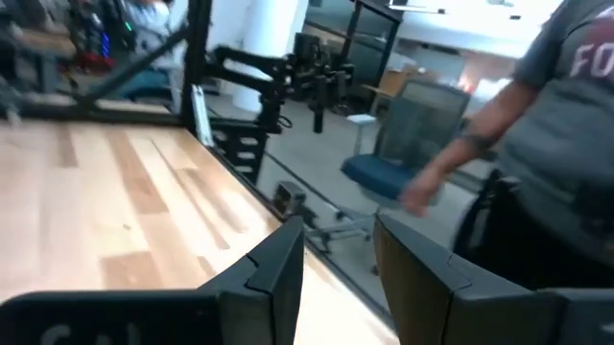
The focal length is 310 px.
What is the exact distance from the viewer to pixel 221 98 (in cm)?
360.7

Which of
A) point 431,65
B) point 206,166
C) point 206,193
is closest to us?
point 206,193

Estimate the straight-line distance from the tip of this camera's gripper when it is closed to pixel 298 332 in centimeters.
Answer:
22.9

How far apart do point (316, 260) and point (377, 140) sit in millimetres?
1980

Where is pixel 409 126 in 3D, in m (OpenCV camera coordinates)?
(0.677, -0.333, 2.122)

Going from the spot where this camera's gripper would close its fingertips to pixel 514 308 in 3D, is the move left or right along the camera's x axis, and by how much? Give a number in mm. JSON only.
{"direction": "right", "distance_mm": 18}

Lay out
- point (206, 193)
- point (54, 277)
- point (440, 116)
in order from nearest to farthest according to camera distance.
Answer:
point (54, 277) < point (206, 193) < point (440, 116)

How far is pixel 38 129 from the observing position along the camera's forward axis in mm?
547

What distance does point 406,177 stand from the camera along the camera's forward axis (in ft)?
6.575

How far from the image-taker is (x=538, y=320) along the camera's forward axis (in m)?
0.039

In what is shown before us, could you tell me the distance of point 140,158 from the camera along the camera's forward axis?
1.800ft

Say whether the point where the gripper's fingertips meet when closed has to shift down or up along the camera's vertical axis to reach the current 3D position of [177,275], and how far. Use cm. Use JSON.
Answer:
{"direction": "down", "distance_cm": 8.5}

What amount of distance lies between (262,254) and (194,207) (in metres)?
0.406

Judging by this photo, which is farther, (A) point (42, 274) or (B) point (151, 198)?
(B) point (151, 198)

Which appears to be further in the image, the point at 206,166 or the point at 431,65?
the point at 431,65

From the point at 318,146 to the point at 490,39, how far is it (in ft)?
9.656

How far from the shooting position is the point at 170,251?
0.352 metres

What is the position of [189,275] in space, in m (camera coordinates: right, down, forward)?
(-0.127, 0.105, 0.327)

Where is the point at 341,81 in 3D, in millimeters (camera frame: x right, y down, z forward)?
(82, -248, 822)

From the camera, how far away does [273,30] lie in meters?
4.068

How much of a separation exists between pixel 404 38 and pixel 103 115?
5140 millimetres

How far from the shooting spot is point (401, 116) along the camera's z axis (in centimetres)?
216.3

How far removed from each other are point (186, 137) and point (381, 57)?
16.027 ft

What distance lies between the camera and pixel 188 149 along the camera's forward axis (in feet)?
2.128

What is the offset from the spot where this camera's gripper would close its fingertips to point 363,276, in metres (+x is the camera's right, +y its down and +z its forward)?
(0.058, 0.111, 0.290)

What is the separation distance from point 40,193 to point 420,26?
5382 millimetres

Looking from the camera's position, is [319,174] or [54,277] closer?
[54,277]
